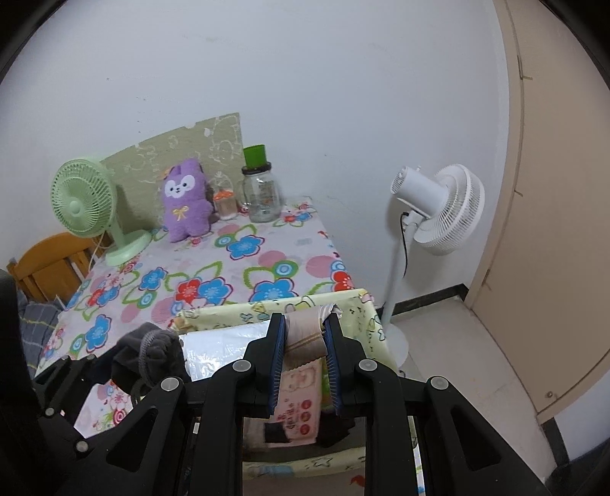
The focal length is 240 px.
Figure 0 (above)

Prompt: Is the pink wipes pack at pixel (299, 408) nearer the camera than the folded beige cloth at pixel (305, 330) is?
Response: no

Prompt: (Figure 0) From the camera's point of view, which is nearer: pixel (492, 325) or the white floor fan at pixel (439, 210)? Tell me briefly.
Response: The white floor fan at pixel (439, 210), by the look of it.

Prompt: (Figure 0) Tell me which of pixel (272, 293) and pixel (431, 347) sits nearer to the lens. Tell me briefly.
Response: I'd say pixel (272, 293).

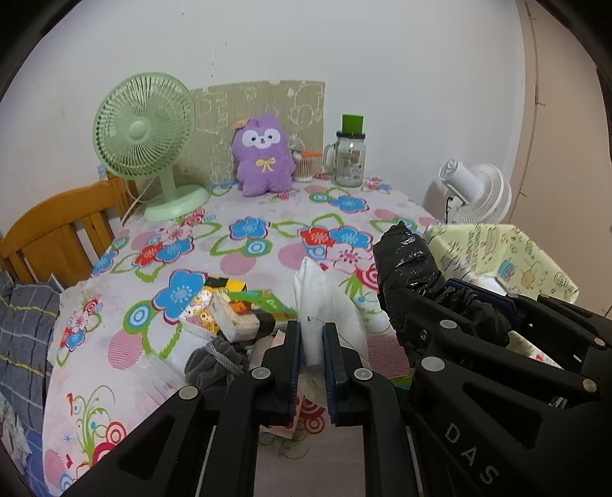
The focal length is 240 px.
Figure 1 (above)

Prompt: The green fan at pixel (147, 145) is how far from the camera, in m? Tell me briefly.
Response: It's 0.306 meters away.

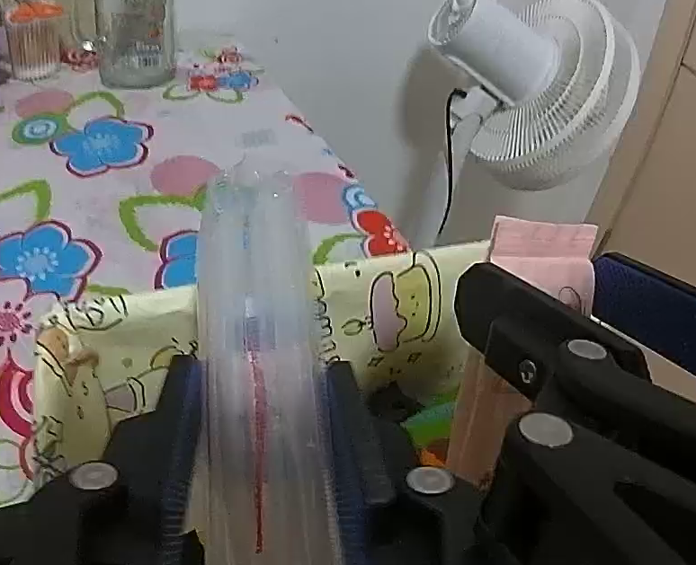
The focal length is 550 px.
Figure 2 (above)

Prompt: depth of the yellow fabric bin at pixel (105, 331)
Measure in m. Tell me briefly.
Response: Approximately 0.163 meters.

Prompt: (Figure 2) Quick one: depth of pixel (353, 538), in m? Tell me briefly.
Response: Around 0.072 meters.

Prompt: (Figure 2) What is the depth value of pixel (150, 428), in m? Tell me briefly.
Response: It's about 0.089 meters away.

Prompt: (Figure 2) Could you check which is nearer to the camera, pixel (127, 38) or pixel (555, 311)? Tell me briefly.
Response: Pixel (555, 311) is closest.

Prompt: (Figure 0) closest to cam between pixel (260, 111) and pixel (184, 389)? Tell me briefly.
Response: Pixel (184, 389) is closer to the camera.

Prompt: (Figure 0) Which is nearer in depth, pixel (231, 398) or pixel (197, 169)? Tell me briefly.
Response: pixel (231, 398)

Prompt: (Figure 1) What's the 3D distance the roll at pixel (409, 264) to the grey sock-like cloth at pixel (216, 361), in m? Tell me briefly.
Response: About 0.163 meters, straight-line.

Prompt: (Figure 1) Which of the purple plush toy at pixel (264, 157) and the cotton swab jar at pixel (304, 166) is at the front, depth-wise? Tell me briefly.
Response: Closer: the purple plush toy

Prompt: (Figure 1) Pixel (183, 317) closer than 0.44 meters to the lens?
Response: yes

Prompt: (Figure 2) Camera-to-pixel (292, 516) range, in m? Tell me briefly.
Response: Roughly 0.093 meters from the viewpoint.

